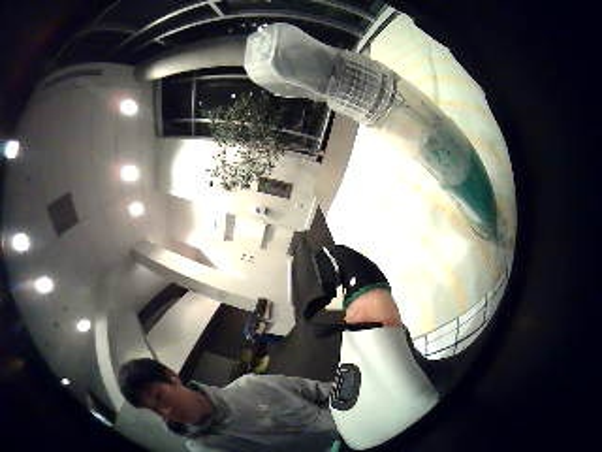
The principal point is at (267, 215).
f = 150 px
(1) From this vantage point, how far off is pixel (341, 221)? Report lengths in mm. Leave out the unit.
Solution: 514
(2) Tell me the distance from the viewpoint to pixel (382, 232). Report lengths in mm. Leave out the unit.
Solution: 279
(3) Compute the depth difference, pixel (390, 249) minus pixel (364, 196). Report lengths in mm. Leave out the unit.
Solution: -150
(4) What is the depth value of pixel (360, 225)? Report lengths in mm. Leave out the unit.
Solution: 385
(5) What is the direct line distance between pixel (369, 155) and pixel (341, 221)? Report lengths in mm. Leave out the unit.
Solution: 255
